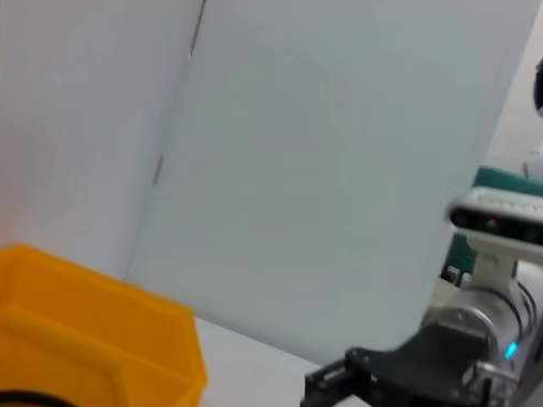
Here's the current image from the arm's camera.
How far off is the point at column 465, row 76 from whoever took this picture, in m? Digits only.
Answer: 0.814
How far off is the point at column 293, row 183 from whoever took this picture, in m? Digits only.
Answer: 0.879
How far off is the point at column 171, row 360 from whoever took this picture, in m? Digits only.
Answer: 0.593
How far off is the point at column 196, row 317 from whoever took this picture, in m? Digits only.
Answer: 0.937
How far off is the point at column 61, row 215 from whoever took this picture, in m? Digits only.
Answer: 0.694
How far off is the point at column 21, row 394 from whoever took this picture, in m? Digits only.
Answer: 0.412
